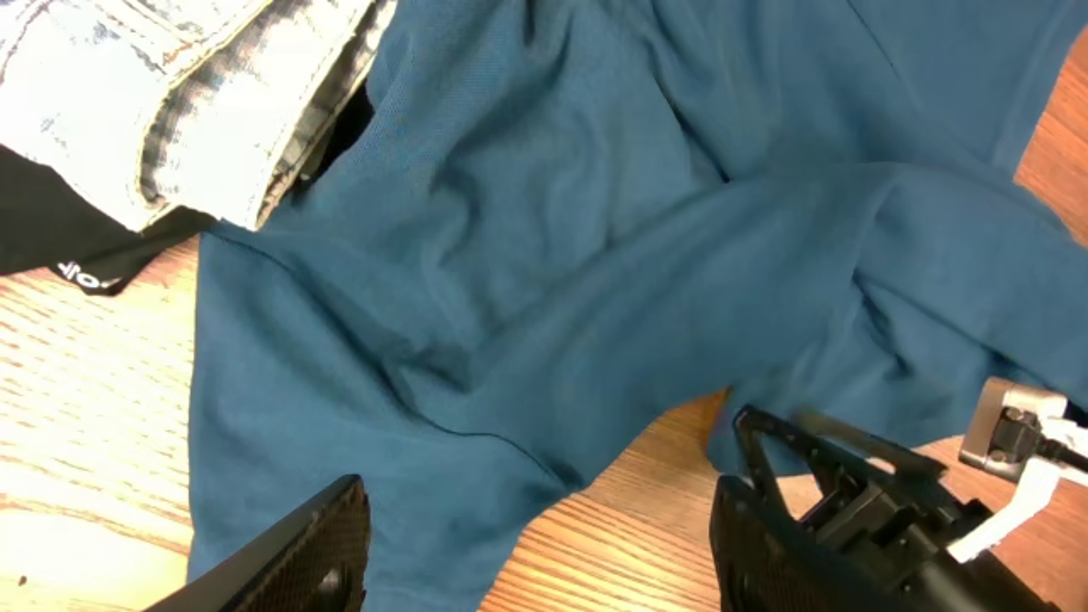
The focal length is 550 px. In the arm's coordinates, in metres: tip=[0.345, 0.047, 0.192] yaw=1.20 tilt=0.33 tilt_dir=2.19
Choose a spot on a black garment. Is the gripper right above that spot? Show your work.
Black garment: pixel (70, 230)
Where the gripper would land: (471, 302)
Error right in the image ~ -0.167 m
Error up in the image ~ 0.039 m
Image right, in the arm's axes = (cos(yaw), sin(yaw)) = (cos(1.20), sin(1.20)) = (0.362, 0.932)
Image up, in the arm's axes = (-sin(yaw), cos(yaw)) = (-0.932, 0.362)
Move = error right * image right + error up * image up = -0.167 * (0.362, 0.932) + 0.039 * (-0.932, 0.362) = (-0.097, -0.142) m
New position = tip + move = (0.345, 0.047) + (-0.097, -0.142) = (0.248, -0.095) m
Distance to move = sqrt((-0.097)**2 + (-0.142)**2) = 0.172 m
Lined up (within 0.02 m)? 0.172 >= 0.02, so no
